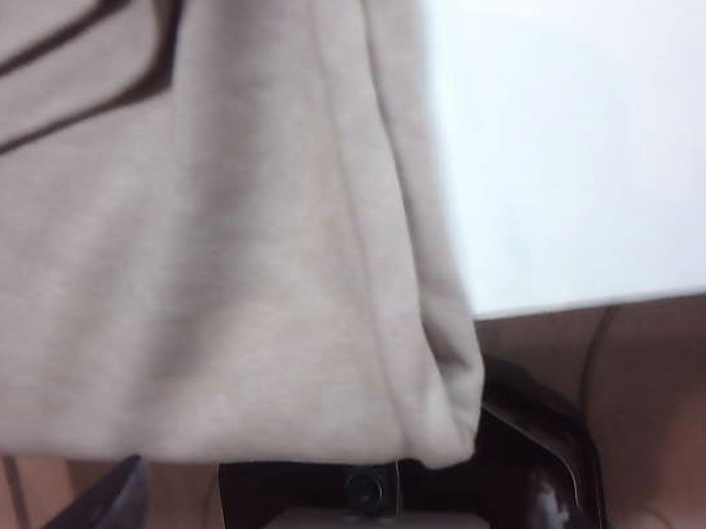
Seen from the wrist camera, the stitched hem near x=382, y=261 sits off the gripper axis vertically, at 15mm up.
Along where the gripper points, the separation between its tips and the stitched hem near x=382, y=261 is 40mm.
Seen from the wrist camera, the stitched hem near x=382, y=261 is offset from the fingertips by 6mm right.
